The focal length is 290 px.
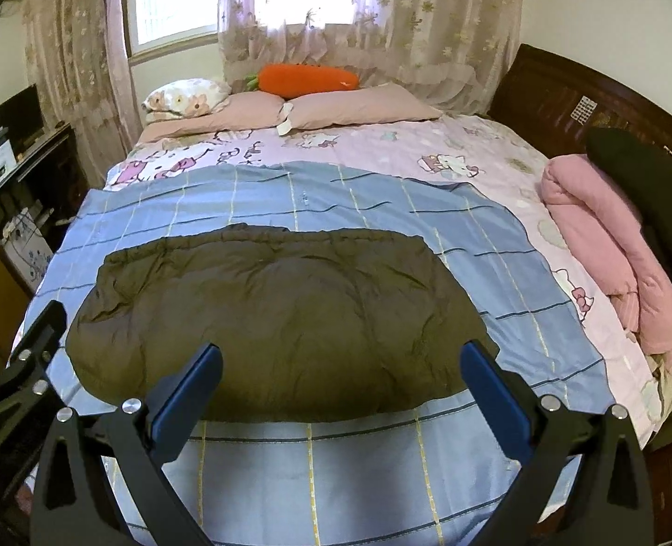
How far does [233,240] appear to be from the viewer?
1.264 ft

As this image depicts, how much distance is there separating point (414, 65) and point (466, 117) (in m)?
0.39

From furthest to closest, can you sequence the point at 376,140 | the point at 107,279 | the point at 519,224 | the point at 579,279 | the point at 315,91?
the point at 315,91
the point at 376,140
the point at 519,224
the point at 579,279
the point at 107,279

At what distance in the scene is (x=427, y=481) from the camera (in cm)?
29.2

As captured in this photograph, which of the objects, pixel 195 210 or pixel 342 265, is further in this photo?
pixel 195 210

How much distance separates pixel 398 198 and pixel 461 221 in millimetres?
168

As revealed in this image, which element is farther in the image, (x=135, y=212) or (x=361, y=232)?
(x=135, y=212)

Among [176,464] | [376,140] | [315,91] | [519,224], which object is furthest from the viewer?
[315,91]

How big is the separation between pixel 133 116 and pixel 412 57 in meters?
1.56

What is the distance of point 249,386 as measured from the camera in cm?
28.7

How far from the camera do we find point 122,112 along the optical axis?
106.2cm

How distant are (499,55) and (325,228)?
152.6 centimetres

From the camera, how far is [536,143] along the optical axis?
3.559 feet

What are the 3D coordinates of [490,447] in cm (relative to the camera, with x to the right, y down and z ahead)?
(22.0, 25.6, 31.4)

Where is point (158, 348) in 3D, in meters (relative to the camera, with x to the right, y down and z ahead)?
(-0.214, 0.093, 0.290)

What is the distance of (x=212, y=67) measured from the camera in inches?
42.74

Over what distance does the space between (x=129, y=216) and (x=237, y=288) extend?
0.57 meters

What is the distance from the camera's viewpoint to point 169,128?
3.123 ft

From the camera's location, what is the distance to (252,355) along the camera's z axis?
29.5cm

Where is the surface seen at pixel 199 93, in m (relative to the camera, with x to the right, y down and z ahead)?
(-0.570, -0.729, 0.914)

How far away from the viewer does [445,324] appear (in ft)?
1.08

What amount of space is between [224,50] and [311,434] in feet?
5.05

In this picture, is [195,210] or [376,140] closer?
[195,210]
